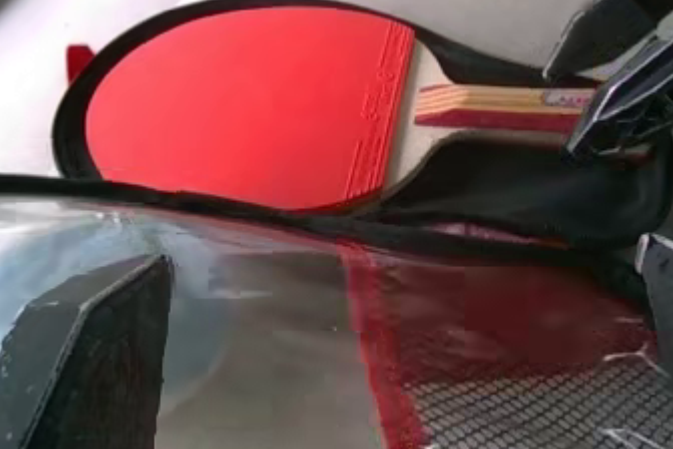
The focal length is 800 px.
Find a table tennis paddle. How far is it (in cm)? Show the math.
Pixel: (293, 105)
Edges: (82, 71), (559, 146)
Apparent size = √((559 - 82)² + (146 - 71)²) = 483 px
Actual size ≈ 22.4 cm
Depth = focal length · actual size / apparent size = 800 · 22.4 / 483 = 37.1 cm
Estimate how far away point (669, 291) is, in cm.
9.8
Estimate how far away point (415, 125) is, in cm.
33.7
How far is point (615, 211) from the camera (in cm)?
29.3
